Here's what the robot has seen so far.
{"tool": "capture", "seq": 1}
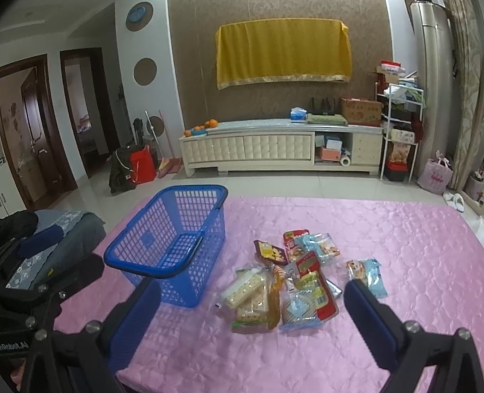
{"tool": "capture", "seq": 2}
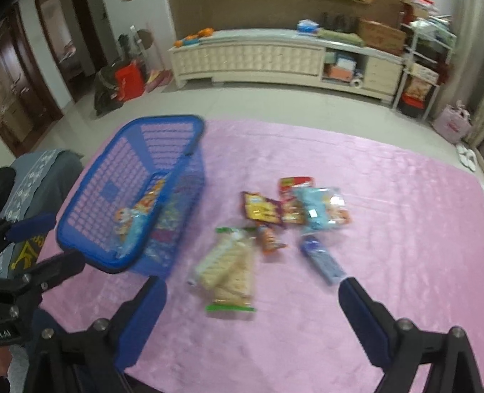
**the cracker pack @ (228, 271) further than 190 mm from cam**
Yep

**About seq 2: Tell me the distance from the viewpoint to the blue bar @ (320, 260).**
264 mm

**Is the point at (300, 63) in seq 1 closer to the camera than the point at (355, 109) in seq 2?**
Nope

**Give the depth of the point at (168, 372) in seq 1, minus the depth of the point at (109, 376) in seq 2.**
202 mm

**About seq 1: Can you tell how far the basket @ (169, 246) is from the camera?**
475 mm

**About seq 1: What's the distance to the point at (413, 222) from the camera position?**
410 mm

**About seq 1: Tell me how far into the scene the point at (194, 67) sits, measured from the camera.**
1603 mm

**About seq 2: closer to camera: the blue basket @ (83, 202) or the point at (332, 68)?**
The blue basket @ (83, 202)

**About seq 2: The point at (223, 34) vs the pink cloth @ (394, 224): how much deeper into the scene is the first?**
864 mm

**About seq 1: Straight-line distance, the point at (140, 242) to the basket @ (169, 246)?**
92 mm

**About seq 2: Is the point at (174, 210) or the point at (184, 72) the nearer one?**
The point at (174, 210)

